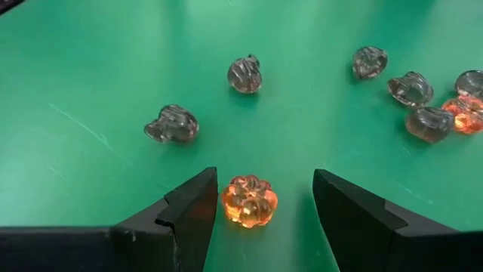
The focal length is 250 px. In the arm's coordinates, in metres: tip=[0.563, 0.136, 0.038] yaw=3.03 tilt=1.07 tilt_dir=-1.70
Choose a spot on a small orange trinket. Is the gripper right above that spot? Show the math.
Small orange trinket: pixel (249, 196)
Where the gripper would land: (266, 185)
Offset right in the picture ~ -0.009 m
Offset up in the picture ~ -0.011 m
Picture right, in the arm's axes = (cos(yaw), sin(yaw)) = (cos(3.03), sin(3.03)) = (-0.994, 0.111)
Picture up, in the arm's axes = (-sin(yaw), cos(yaw)) = (-0.111, -0.994)
Move = offset right * picture right + offset up * picture up = -0.009 * (-0.994, 0.111) + (-0.011) * (-0.111, -0.994) = (0.010, 0.010) m
New position = tip + move = (0.563, 0.136) + (0.010, 0.010) = (0.573, 0.146) m
Length of the move = sqrt(0.010**2 + 0.010**2) = 0.014 m
Lined up (within 0.02 m)? 0.014 < 0.02, so yes
